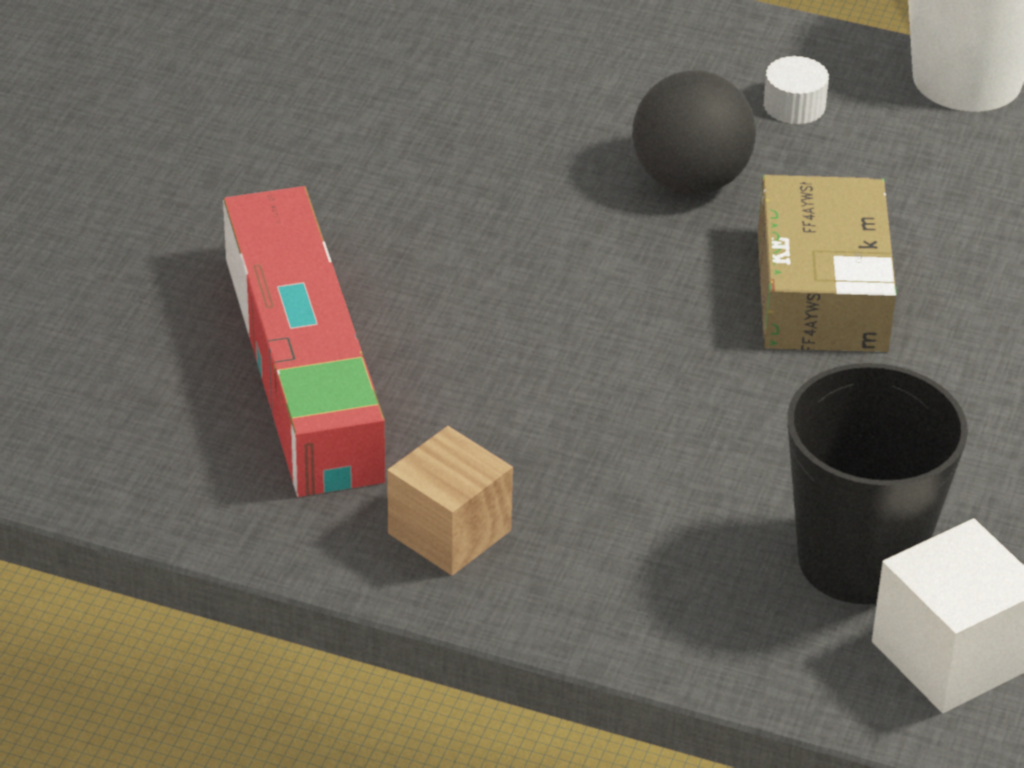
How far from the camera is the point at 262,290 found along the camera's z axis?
5.141 ft

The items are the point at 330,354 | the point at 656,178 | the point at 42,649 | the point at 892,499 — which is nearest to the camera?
the point at 892,499

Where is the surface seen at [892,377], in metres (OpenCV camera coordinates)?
(0.178, -0.003, 1.464)

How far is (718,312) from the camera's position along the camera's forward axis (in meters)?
1.627

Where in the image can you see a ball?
(694,132)

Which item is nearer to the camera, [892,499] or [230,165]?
[892,499]

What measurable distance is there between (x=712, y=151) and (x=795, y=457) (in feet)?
0.908

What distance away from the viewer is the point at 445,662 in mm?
1455

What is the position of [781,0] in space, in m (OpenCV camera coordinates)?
(0.277, -0.394, 3.211)

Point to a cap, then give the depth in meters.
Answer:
(795,90), 1.737 meters

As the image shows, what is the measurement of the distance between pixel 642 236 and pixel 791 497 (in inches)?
8.28

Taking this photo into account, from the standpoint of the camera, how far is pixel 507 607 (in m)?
1.466

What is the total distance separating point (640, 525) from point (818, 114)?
1.136ft

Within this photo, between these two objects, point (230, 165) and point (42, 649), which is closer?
point (230, 165)

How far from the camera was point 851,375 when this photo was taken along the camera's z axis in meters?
1.464

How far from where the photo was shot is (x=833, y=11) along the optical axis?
3199 millimetres

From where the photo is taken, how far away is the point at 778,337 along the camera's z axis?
5.251ft

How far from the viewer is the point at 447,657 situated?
1452 millimetres

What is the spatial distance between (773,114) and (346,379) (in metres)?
0.358
